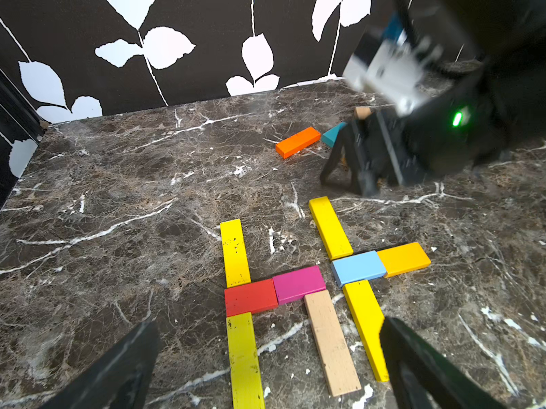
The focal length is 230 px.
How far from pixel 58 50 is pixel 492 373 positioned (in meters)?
0.813

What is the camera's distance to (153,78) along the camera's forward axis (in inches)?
20.30

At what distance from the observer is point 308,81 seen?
0.616 metres

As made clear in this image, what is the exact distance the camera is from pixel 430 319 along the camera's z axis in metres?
0.273

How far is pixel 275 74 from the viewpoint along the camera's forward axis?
23.07 inches

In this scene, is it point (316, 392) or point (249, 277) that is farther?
point (249, 277)

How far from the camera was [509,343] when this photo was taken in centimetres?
26.0

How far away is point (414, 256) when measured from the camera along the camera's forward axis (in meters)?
0.301

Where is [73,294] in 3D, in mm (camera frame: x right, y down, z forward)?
(-253, 107, 286)

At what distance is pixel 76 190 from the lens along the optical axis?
1.259 feet

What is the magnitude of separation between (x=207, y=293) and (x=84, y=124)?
0.477 metres

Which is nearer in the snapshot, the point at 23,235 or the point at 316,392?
the point at 316,392

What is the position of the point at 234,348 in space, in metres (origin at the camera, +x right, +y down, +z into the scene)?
(-0.041, 0.141, 0.242)

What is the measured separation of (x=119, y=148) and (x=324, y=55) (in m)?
0.522

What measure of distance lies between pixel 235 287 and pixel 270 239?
8.3 centimetres

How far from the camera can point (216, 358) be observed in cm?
24.9

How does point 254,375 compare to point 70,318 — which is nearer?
point 254,375

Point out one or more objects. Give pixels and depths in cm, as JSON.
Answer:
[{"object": "red bar", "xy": [250, 296], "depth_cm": 27.1}, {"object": "polished marble tabletop", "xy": [121, 212], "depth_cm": 35.8}, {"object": "tan leg", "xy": [330, 342], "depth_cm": 24.6}, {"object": "pink bar", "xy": [298, 284], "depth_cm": 28.0}]
